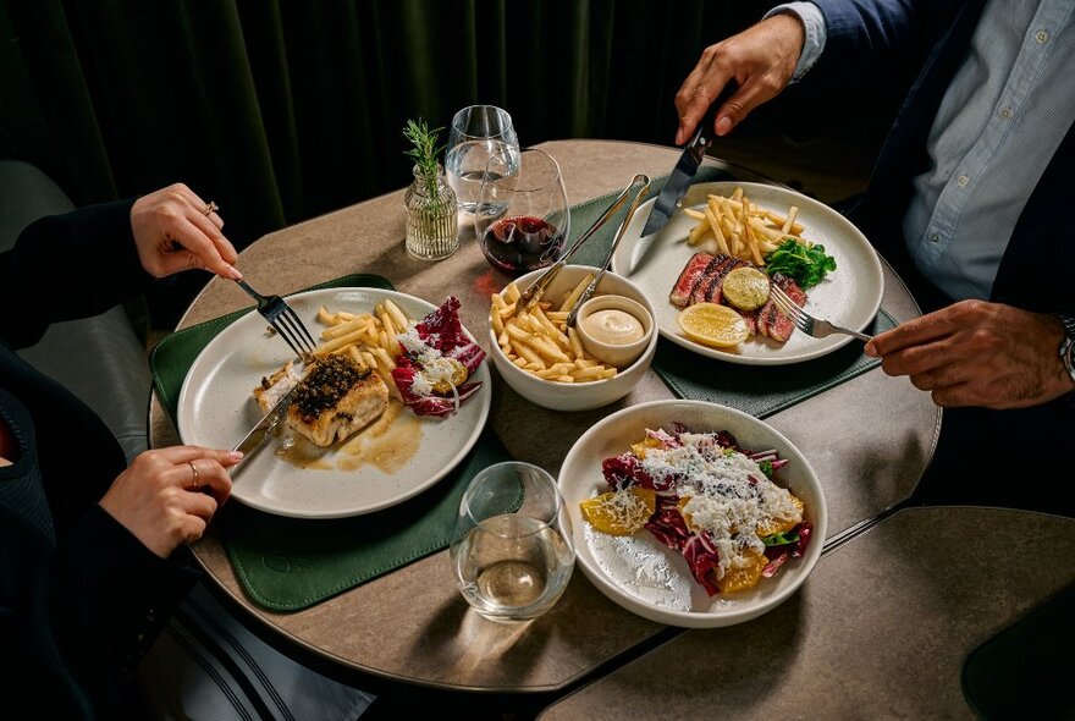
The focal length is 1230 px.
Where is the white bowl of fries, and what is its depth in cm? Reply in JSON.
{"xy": [561, 347], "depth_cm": 105.8}
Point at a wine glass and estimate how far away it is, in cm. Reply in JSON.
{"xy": [512, 543], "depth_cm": 89.0}
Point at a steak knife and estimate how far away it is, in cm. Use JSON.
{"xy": [677, 181], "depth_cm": 125.0}
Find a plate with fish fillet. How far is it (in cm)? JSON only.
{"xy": [341, 402], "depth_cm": 99.5}
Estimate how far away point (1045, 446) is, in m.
1.132
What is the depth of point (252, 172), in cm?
165.0
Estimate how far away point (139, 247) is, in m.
1.086
